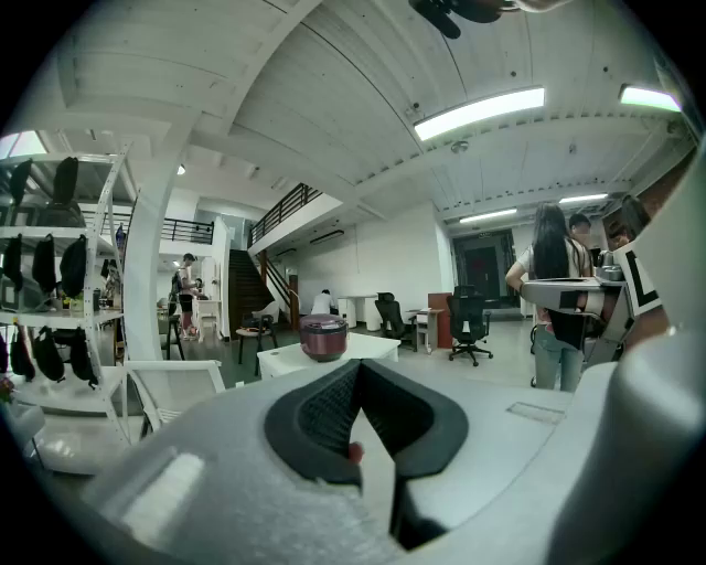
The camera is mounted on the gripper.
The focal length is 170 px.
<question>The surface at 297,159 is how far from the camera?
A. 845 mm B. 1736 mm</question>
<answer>B</answer>
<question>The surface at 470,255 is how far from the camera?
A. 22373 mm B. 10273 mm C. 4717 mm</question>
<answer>C</answer>
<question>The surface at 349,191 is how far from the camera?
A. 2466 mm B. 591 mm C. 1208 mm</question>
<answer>A</answer>
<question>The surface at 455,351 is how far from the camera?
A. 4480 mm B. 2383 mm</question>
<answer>B</answer>
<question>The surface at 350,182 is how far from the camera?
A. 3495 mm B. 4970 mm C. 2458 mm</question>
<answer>C</answer>
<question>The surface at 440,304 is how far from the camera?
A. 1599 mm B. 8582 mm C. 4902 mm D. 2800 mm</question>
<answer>D</answer>
